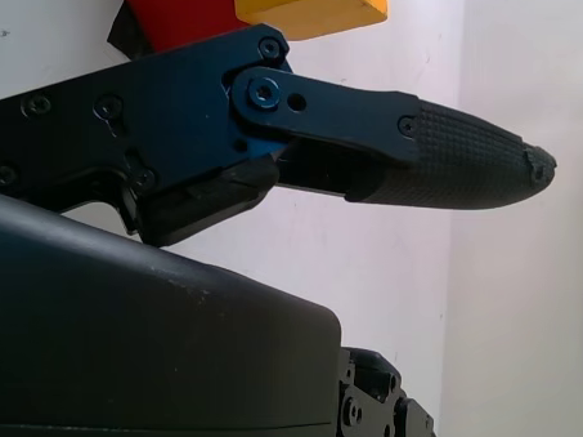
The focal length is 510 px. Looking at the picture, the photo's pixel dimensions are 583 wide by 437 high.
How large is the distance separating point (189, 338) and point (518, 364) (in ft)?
2.19

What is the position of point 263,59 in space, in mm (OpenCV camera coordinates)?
(-5, -29, 92)

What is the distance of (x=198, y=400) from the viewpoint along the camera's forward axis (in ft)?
0.23

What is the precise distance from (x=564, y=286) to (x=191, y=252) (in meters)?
0.59

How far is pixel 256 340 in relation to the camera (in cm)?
8.0

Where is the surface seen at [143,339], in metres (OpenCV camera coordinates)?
(-0.019, 0.015, 0.066)

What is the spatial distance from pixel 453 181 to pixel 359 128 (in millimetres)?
23

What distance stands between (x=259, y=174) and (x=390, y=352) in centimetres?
39.8

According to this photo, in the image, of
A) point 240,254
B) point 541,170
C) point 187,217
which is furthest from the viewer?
point 240,254

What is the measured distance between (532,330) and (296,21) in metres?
0.60

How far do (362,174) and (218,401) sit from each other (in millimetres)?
49

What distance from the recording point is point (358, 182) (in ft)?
0.33

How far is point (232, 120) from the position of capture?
0.09 m

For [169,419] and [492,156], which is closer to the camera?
[169,419]

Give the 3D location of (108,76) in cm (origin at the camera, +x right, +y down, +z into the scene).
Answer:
(-3.0, -2.3, 8.2)

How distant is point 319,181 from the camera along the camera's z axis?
0.335 feet

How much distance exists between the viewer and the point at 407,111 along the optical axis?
95 mm

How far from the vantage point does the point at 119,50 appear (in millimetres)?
199

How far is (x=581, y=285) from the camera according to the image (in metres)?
0.65

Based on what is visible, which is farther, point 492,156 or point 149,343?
point 492,156

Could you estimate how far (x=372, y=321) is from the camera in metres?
0.42

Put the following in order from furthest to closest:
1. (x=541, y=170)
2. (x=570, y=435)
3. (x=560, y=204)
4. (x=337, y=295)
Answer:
(x=560, y=204), (x=570, y=435), (x=337, y=295), (x=541, y=170)

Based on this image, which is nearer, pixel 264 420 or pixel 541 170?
pixel 264 420
